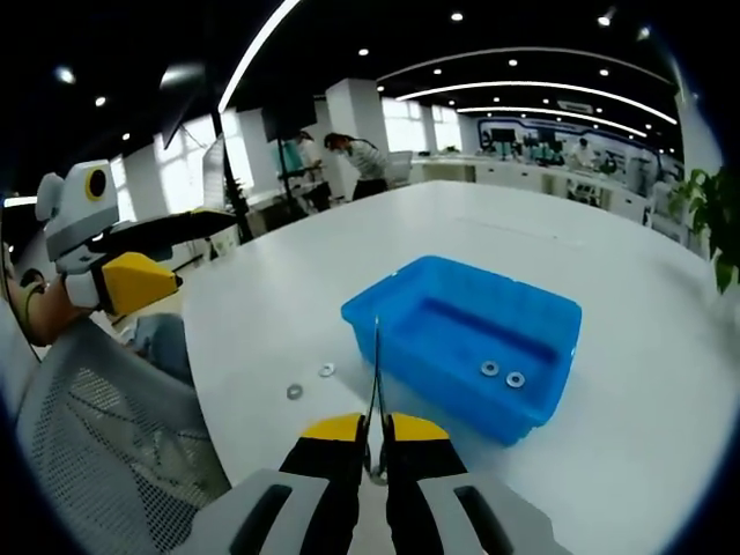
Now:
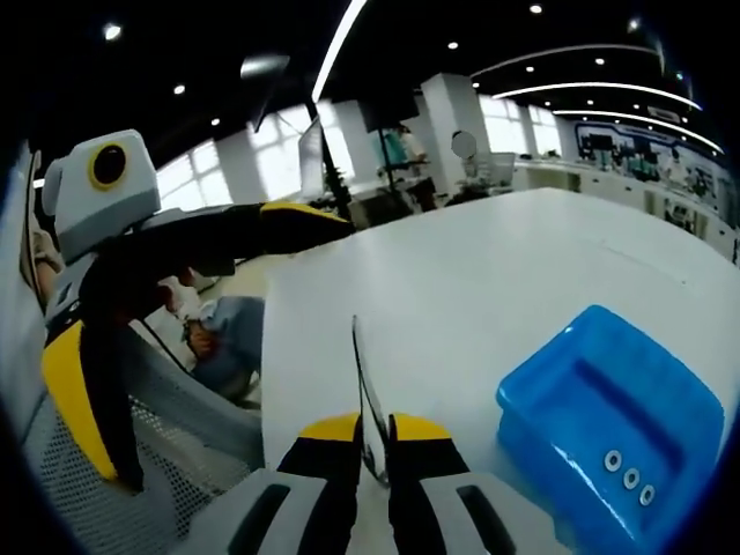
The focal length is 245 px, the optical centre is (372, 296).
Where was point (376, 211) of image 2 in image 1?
[273, 218]
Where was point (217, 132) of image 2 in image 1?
[126, 147]
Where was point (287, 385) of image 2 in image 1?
[210, 357]
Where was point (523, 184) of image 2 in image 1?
[417, 179]
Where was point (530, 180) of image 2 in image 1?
[425, 176]
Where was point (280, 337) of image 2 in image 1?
[200, 327]
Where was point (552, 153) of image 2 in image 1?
[451, 148]
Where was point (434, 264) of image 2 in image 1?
[317, 254]
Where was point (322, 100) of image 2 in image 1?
[227, 109]
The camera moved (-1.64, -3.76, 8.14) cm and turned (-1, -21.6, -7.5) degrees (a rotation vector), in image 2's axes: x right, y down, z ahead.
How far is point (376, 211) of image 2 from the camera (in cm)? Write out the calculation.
Match in image 1: (273, 218)
Lens distortion: too large to triangulate
Depth by eye ~ 254.8 cm
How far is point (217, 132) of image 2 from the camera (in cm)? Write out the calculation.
Match in image 1: (126, 147)
Lens distortion: too large to triangulate
Depth by eye ~ 278.4 cm
